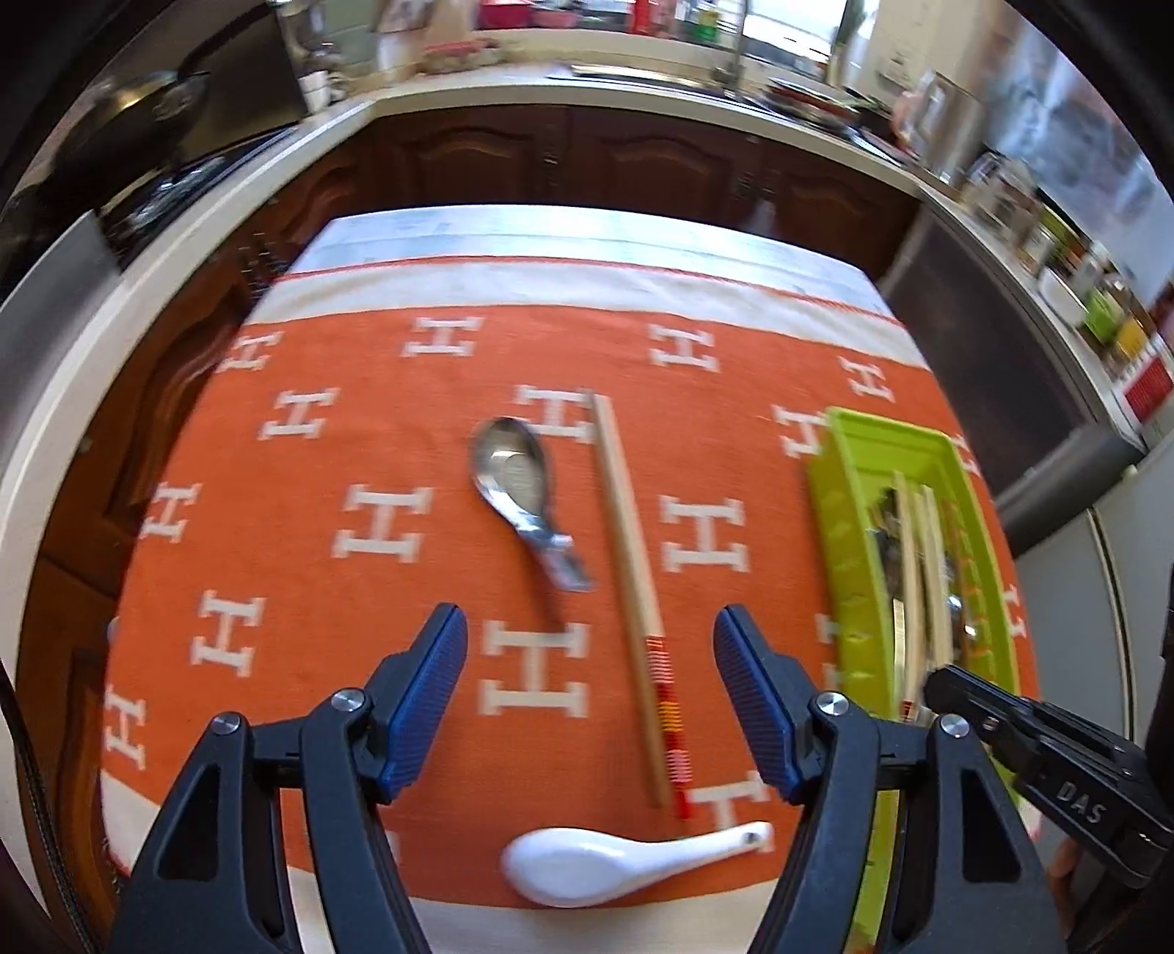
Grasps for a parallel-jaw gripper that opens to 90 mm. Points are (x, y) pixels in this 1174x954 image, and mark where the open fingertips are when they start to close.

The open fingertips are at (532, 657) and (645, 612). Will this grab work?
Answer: No

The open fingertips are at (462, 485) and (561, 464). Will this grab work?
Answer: Yes

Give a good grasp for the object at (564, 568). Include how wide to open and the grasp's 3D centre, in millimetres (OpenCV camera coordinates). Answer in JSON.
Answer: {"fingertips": [[490, 560], [595, 520]], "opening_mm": 56, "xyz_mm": [-20, 20, 218]}

